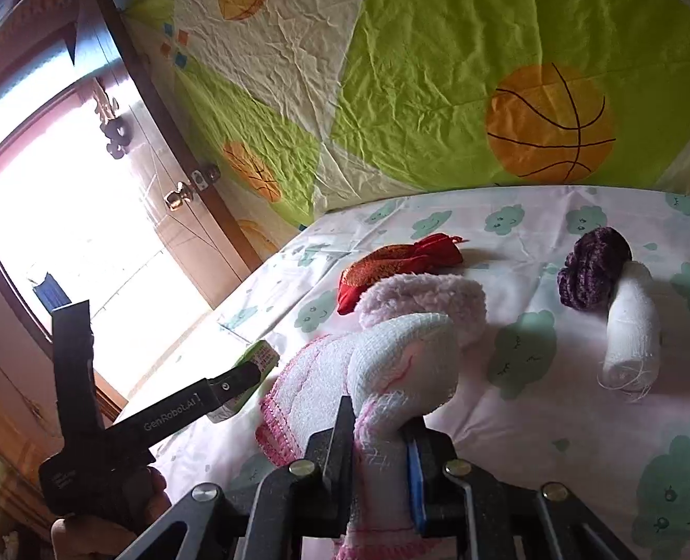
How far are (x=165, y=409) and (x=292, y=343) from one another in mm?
170

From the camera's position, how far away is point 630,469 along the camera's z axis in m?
0.081

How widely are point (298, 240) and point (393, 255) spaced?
31.6cm

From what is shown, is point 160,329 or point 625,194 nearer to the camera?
point 625,194

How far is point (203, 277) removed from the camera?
119.0cm

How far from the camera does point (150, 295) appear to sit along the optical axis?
2.544 metres

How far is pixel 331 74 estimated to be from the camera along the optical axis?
0.368m

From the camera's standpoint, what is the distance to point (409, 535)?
73 millimetres

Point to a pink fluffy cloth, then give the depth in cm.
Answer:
(435, 297), 18.2 cm

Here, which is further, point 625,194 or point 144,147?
point 144,147

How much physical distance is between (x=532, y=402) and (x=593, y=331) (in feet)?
0.213

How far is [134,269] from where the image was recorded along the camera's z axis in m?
2.414

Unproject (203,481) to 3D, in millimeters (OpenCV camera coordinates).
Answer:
(-122, 159, 206)

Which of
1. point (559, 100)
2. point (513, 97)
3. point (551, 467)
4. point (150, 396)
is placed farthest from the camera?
point (150, 396)

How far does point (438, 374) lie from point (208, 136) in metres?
0.734

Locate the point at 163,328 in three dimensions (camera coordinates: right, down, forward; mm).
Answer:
(-1711, 397, 2640)

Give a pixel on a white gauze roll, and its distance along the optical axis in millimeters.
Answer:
(630,323), 114 millimeters

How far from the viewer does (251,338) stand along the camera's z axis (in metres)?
0.358

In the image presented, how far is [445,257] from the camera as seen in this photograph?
0.277 meters
